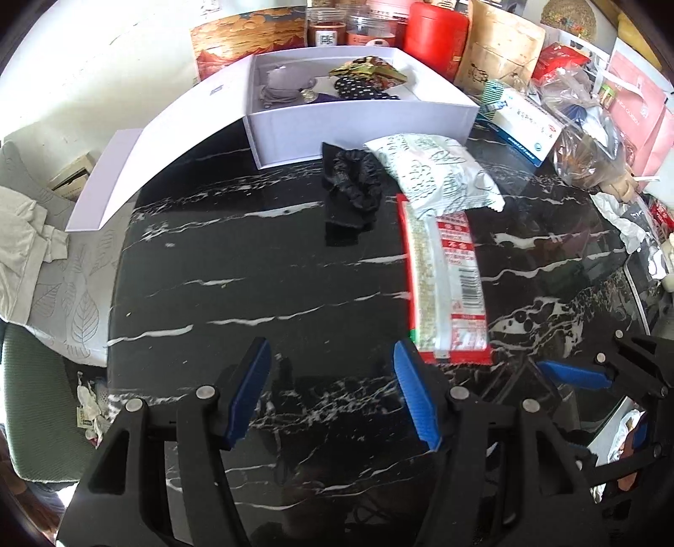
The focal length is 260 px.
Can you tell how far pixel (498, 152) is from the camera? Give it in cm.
about 25.6 centimetres
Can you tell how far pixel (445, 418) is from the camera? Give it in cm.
about 6.5 centimetres
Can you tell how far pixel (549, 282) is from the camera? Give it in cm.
about 17.4 centimetres
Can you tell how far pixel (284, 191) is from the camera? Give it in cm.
about 21.0 centimetres
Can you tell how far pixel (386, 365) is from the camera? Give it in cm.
about 14.8 centimetres
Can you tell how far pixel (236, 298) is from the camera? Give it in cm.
about 16.6 centimetres
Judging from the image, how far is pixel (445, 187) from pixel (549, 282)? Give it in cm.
about 13.7 centimetres
